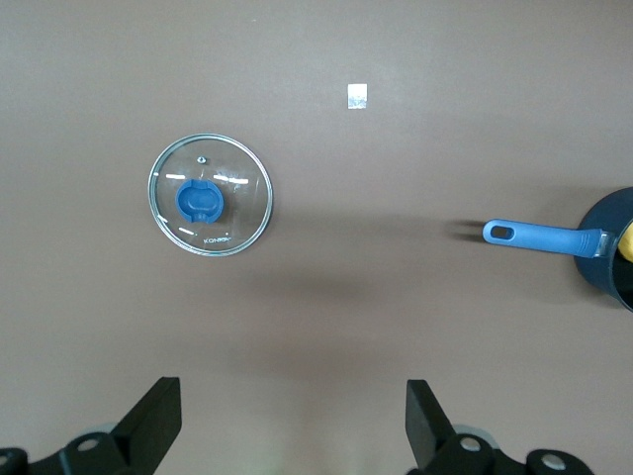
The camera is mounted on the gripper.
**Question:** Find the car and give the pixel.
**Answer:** Not in frame

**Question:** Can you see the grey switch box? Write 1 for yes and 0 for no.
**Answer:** 0

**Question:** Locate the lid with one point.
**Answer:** (209, 194)

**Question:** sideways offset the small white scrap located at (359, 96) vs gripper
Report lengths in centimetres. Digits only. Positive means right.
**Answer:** +6.2

